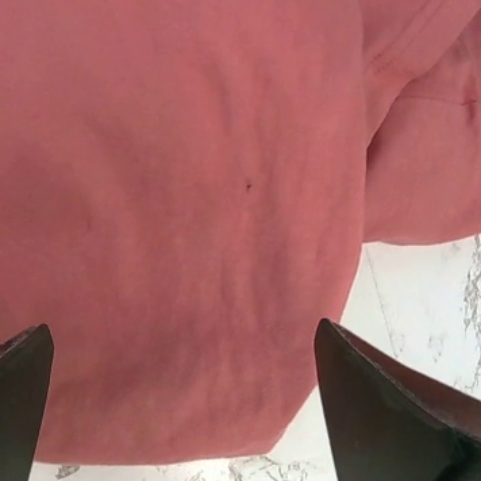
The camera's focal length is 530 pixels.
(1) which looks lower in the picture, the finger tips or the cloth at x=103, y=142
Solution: the finger tips
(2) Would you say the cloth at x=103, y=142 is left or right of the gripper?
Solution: left
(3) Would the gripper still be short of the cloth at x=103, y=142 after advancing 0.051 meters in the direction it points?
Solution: yes
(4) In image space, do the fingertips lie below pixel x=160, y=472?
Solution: no
